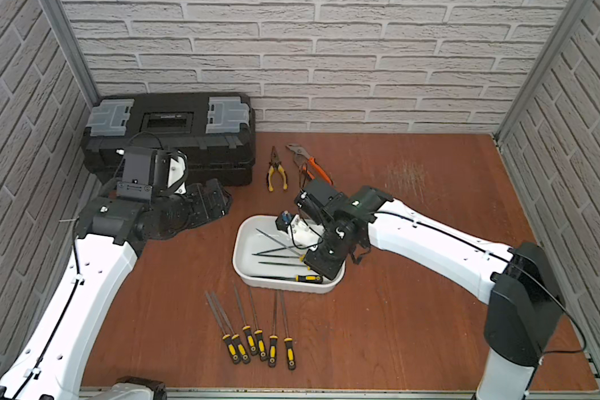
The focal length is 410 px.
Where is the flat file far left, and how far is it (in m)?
(229, 341), 0.848 m
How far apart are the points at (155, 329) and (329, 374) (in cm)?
37.4
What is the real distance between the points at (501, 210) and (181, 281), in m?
0.821
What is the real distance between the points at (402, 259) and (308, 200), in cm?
18.4
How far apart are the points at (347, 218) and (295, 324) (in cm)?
38.1
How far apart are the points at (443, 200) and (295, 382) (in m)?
0.597
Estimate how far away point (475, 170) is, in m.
1.154
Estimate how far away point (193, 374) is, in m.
0.817
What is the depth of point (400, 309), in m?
0.903
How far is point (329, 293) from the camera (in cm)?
91.4
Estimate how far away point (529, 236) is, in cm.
102.3
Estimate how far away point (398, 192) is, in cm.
110.6
